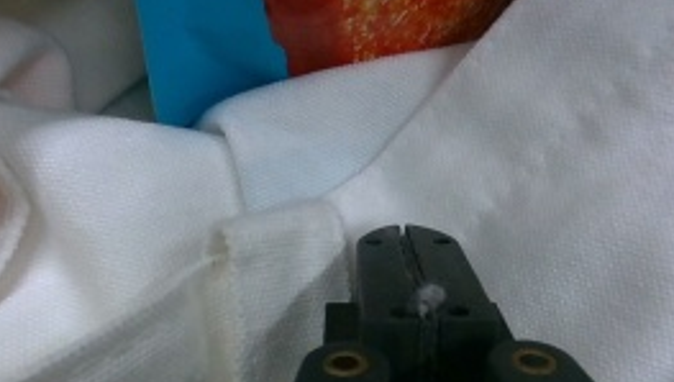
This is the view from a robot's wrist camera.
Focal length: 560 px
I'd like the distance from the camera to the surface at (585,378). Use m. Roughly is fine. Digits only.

0.06

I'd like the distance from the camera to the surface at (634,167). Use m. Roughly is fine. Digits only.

0.10

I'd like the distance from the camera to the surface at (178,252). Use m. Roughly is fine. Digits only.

0.11

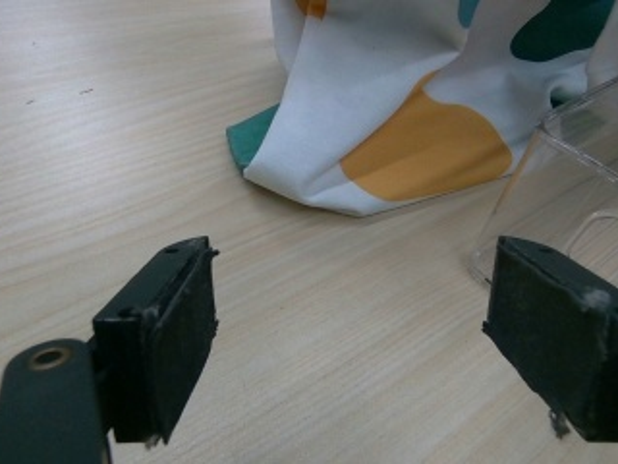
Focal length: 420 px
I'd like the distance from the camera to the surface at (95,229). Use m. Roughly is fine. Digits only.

0.20

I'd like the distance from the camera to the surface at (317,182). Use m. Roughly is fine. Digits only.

0.21

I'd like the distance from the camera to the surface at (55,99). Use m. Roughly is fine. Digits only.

0.27

